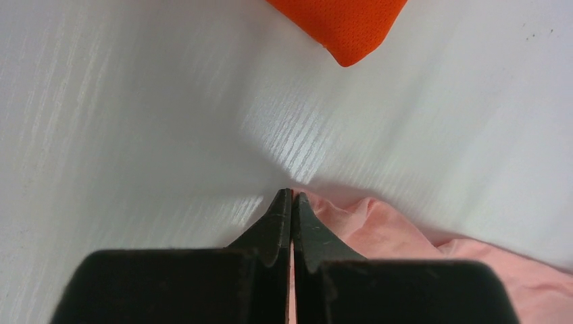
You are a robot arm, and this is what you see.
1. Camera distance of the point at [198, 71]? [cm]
12.0 centimeters.
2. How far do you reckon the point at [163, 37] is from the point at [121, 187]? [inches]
Approximately 2.6 inches.
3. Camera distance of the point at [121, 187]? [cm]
Roughly 12.7 centimeters from the viewpoint.
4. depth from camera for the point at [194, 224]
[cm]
It's 14.5 centimeters away.
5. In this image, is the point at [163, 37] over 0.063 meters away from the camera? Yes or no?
yes
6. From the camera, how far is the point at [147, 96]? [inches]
The depth is 4.6 inches.
